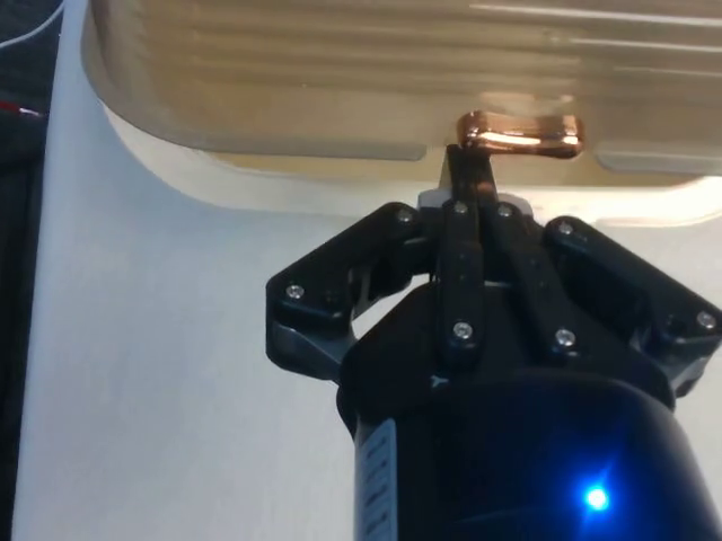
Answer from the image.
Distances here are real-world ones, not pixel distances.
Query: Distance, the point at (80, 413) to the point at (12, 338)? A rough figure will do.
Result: 0.80 m
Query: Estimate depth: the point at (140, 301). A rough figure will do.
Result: 0.51 m
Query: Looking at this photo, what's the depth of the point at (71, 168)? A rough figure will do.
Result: 0.49 m
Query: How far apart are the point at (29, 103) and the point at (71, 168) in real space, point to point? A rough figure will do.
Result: 0.85 m
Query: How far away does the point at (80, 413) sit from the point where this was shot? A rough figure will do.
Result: 0.54 m
